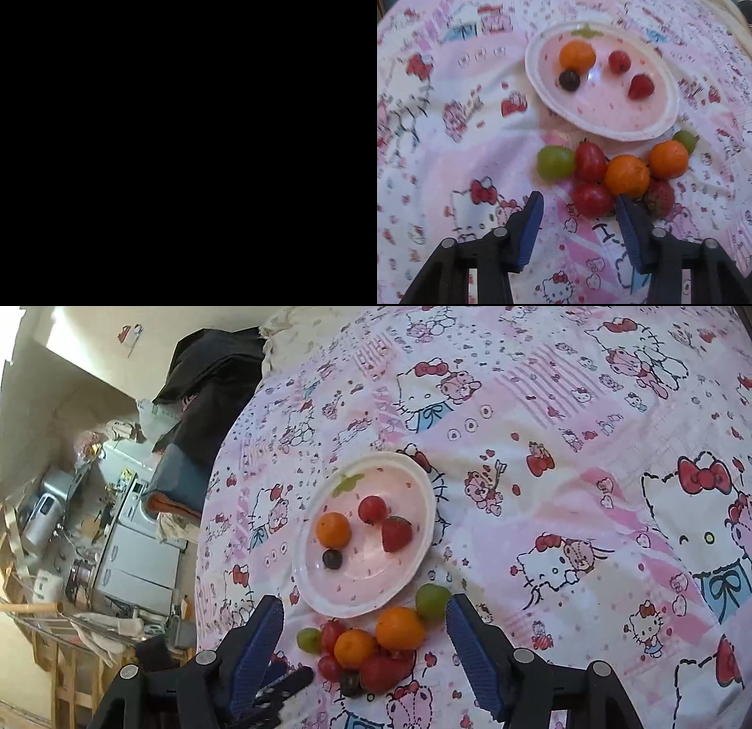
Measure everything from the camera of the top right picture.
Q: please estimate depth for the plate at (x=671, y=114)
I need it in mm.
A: Somewhere near 190 mm.
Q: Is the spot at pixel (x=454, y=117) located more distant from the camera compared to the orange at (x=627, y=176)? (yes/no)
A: yes
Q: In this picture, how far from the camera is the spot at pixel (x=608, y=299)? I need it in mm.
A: 106 mm, roughly.
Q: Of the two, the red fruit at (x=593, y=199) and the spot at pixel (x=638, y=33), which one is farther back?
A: The spot at pixel (x=638, y=33) is further away.
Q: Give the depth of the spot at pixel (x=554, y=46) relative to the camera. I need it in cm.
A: Roughly 20.8 cm from the viewpoint.
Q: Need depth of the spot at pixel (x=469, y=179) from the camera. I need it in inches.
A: Looks like 5.2 in.
